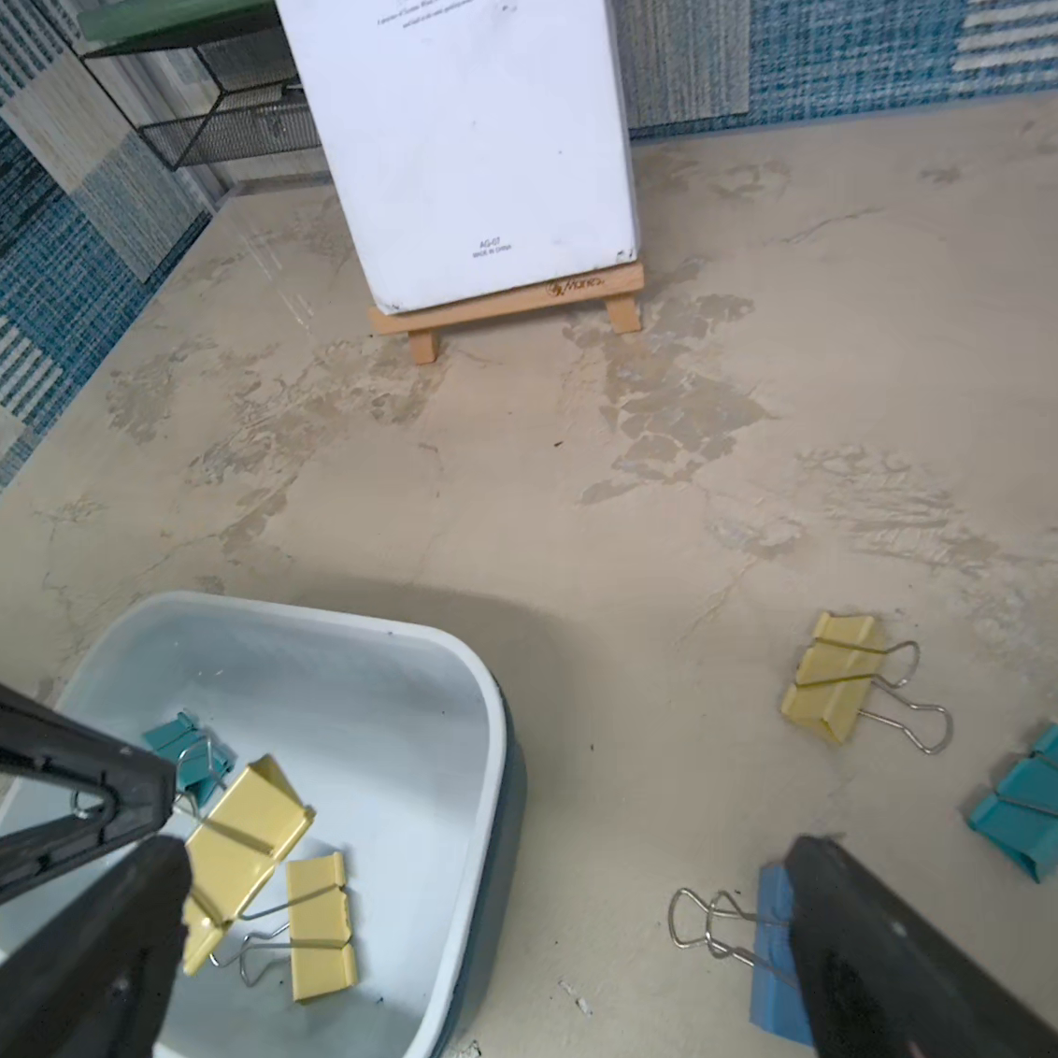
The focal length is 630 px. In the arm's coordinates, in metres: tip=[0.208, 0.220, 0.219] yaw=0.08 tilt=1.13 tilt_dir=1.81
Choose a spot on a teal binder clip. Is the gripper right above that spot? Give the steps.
Teal binder clip: pixel (1054, 795)
Spot straight below the gripper: (655, 975)
Offset right in the image ≈ 0.154 m
Offset up in the image ≈ 0.050 m
Image right, in the arm's axes = (cos(yaw), sin(yaw)) = (cos(0.08), sin(0.08)) = (0.997, 0.080)
Image up, in the arm's axes = (-sin(yaw), cos(yaw)) = (-0.080, 0.997)
Move = offset right × image right + offset up × image up = 0.154 × (0.997, 0.080) + 0.050 × (-0.080, 0.997) = (0.150, 0.062) m
Target = tip + move = (0.208, 0.220) + (0.150, 0.062) = (0.358, 0.282) m
Length of the move = √(0.150² + 0.062²) = 0.162 m
Lined up (within 0.02 m)? 0.162 ≥ 0.02, so no
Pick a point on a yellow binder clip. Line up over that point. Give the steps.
Yellow binder clip: pixel (843, 659)
Spot straight below the gripper: (655, 975)
Offset right in the image ≈ 0.100 m
Offset up in the image ≈ 0.107 m
Image right, in the arm's axes = (cos(yaw), sin(yaw)) = (cos(0.08), sin(0.08)) = (0.997, 0.080)
Image up, in the arm's axes = (-sin(yaw), cos(yaw)) = (-0.080, 0.997)
Move = offset right × image right + offset up × image up = 0.100 × (0.997, 0.080) + 0.107 × (-0.080, 0.997) = (0.091, 0.115) m
Target = tip + move = (0.208, 0.220) + (0.091, 0.115) = (0.299, 0.335) m
Length of the move = √(0.091² + 0.115²) = 0.147 m
Lined up already (within 0.02 m)? 0.147 ≥ 0.02, so no
